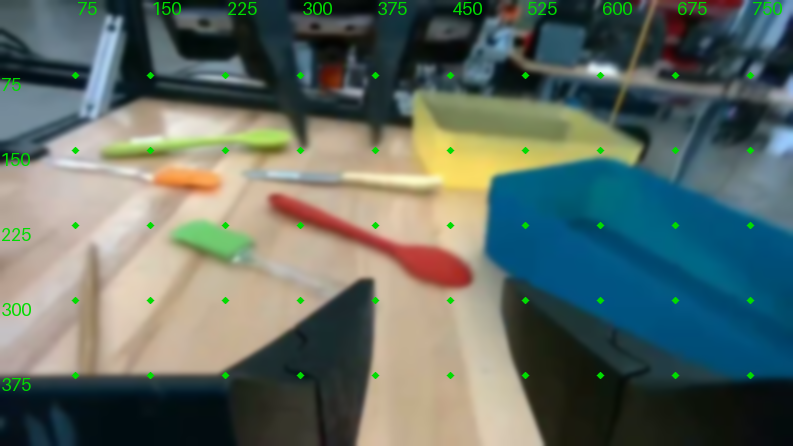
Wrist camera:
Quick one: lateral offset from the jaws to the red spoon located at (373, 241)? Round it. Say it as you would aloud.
Left by three centimetres
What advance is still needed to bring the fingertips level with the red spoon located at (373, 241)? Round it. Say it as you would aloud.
Twenty-two centimetres
